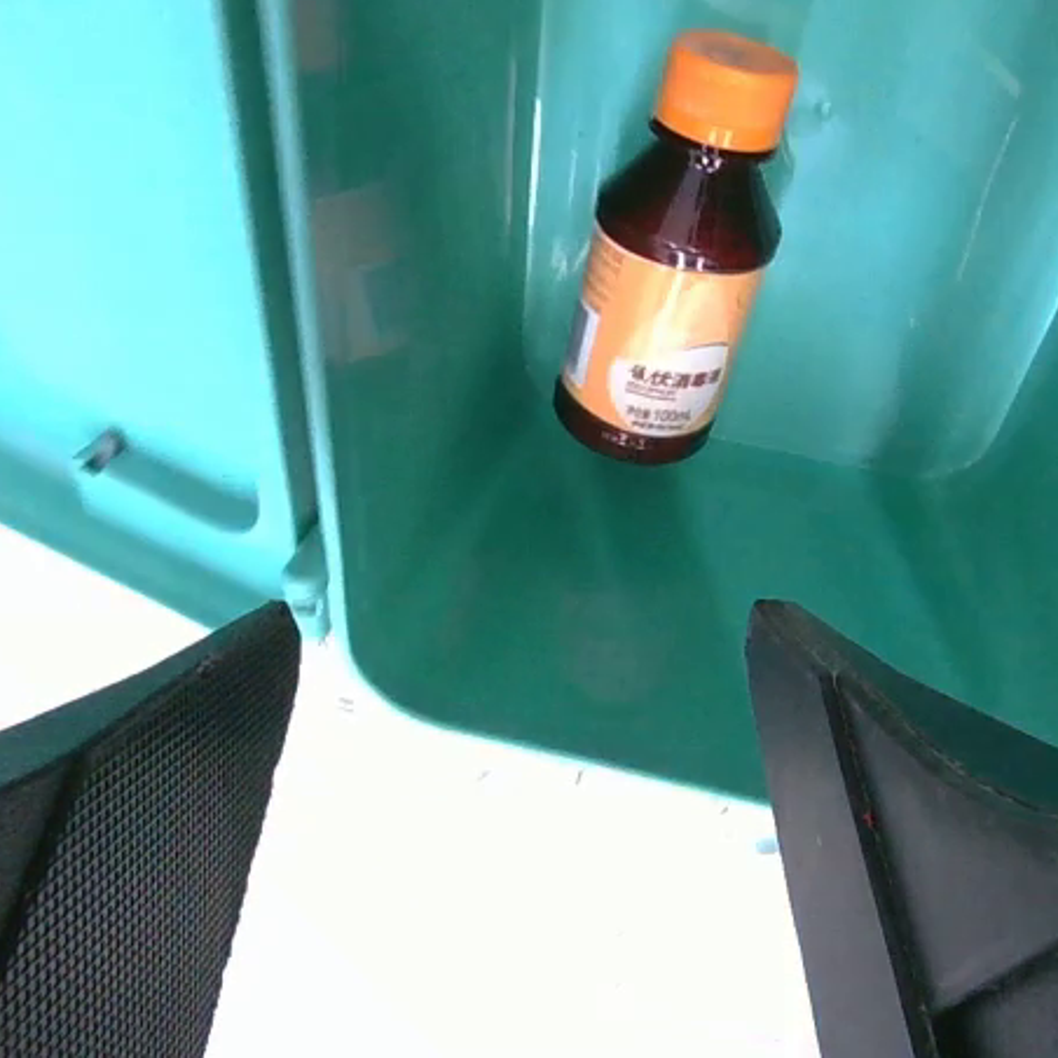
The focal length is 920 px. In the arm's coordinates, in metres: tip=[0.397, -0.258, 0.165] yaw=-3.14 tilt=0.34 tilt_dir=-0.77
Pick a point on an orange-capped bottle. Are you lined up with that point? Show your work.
Orange-capped bottle: pixel (686, 221)
Where the gripper would land: (629, 360)
Gap right in the picture: about 0.011 m
Gap up in the picture: about 0.035 m
Picture right, in the arm's axes = (cos(yaw), sin(yaw)) = (cos(-3.14), sin(-3.14)) = (-1.000, -0.002)
Picture up, in the arm's axes = (-sin(yaw), cos(yaw)) = (0.002, -1.000)
Move = gap right * picture right + gap up * picture up = 0.011 * (-1.000, -0.002) + 0.035 * (0.002, -1.000) = (-0.011, -0.035) m
Target = tip + move = (0.397, -0.258) + (-0.011, -0.035) = (0.386, -0.293) m
Distance to move = sqrt((-0.011)^2 + (-0.035)^2) = 0.037 m
Lined up (within 0.02 m)? 0.037 >= 0.02, so no
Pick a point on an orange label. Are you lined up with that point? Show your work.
Orange label: pixel (656, 333)
Where the gripper would land: (629, 360)
Gap right in the picture: about 0.006 m
Gap up in the picture: about 0.008 m
Picture right, in the arm's axes = (cos(yaw), sin(yaw)) = (cos(-3.14), sin(-3.14)) = (-1.000, -0.002)
Picture up, in the arm's axes = (-sin(yaw), cos(yaw)) = (0.002, -1.000)
Move = gap right * picture right + gap up * picture up = 0.006 * (-1.000, -0.002) + 0.008 * (0.002, -1.000) = (-0.006, -0.008) m
Target = tip + move = (0.397, -0.258) + (-0.006, -0.008) = (0.391, -0.266) m
Distance to move = sqrt((-0.006)^2 + (-0.008)^2) = 0.010 m
Lined up (within 0.02 m)? 0.010 < 0.02, so yes
